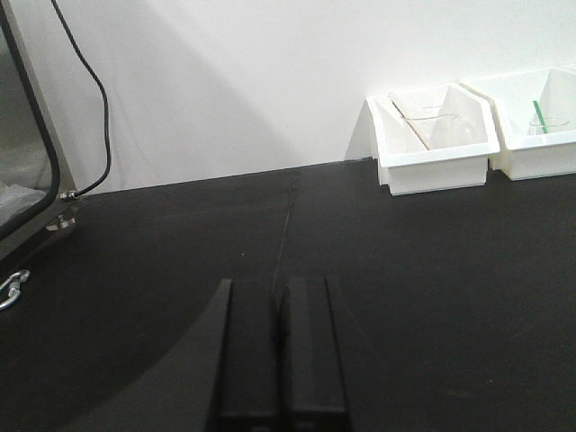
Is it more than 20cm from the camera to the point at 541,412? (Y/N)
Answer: Y.
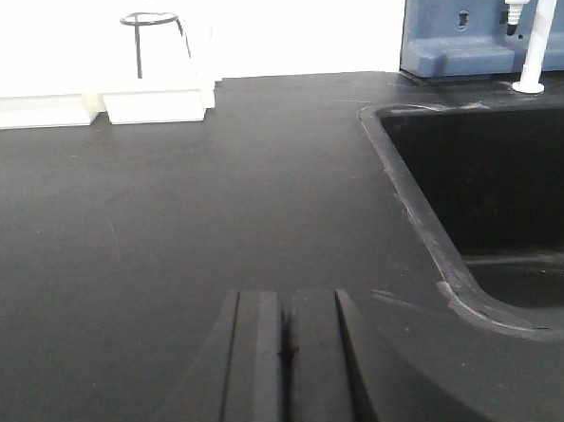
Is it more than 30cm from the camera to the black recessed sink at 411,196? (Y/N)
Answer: Y.
